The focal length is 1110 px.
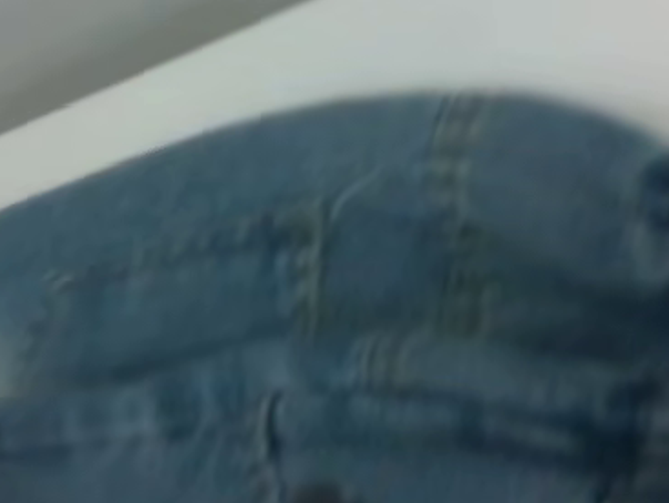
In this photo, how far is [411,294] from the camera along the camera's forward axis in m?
0.256

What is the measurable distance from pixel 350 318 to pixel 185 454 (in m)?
0.052

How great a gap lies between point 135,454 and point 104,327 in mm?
50

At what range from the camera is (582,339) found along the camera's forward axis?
0.234 meters

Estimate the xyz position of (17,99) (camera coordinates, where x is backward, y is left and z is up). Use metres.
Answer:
(-0.446, 0.129, 0.062)

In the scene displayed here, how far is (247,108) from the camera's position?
1.045 feet

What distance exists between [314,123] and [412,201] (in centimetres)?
4.2

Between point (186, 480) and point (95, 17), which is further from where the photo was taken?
point (95, 17)

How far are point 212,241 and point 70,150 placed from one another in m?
0.083

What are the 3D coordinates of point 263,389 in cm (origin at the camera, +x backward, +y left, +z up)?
(-26.0, 1.7, -3.2)

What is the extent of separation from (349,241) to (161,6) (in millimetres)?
170

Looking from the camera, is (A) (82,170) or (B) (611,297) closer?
(B) (611,297)

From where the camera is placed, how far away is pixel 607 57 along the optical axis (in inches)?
10.09

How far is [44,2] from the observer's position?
402 millimetres

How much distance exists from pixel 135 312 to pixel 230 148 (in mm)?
53

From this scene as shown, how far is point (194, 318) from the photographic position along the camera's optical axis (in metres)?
0.292

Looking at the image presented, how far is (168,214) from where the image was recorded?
0.309 meters

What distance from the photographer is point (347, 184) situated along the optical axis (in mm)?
275

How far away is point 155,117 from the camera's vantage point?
336mm

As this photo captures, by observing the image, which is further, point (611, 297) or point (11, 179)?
point (11, 179)

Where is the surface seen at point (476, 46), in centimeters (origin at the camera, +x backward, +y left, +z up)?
(-27.9, -3.5, 5.1)
